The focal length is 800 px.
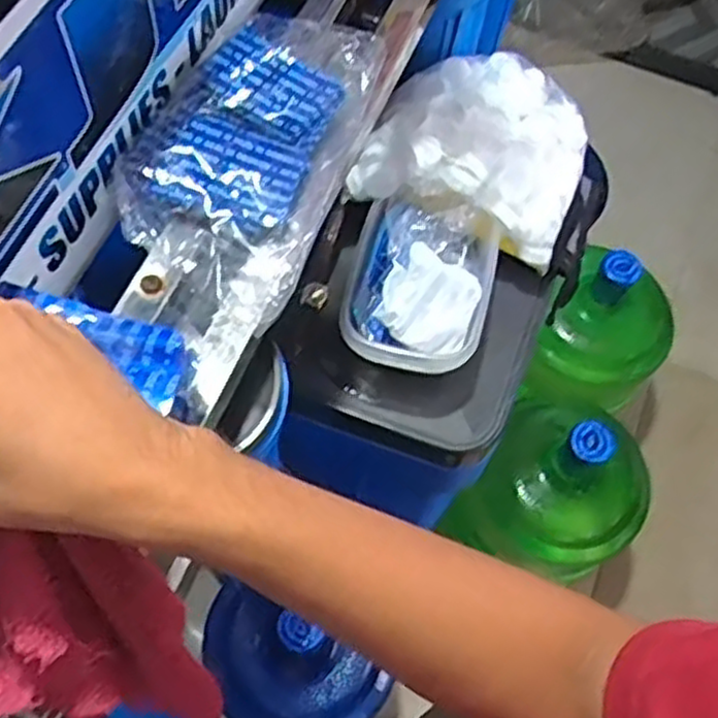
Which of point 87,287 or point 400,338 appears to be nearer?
point 87,287

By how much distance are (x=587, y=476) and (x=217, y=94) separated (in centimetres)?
84.6

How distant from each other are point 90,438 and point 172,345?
0.114m

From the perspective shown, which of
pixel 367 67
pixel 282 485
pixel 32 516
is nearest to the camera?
pixel 32 516

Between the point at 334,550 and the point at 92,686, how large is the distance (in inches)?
5.51

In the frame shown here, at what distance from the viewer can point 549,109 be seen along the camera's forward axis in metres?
0.825

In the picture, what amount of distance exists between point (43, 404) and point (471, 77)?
2.146ft

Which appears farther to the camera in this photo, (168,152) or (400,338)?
(400,338)

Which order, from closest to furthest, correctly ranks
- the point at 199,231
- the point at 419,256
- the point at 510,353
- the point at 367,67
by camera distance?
1. the point at 199,231
2. the point at 367,67
3. the point at 419,256
4. the point at 510,353

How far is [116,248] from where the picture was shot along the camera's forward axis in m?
0.491

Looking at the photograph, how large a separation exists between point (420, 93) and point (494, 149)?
0.090 metres

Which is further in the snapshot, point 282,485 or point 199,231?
point 199,231

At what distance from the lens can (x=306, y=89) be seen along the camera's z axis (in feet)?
1.709

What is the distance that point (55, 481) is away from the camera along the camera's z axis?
0.885ft

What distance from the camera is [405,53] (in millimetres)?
615

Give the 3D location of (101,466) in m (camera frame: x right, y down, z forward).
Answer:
(-0.090, 0.038, 0.276)

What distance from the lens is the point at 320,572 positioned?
31.5 centimetres

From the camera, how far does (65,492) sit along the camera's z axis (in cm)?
27.2

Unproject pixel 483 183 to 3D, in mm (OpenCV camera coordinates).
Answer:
(113, -160, 728)

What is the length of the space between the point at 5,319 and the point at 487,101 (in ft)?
2.051

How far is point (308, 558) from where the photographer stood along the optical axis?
12.24 inches

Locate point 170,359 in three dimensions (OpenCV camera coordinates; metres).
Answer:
(-0.091, 0.000, 0.382)

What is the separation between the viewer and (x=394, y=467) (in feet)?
2.744
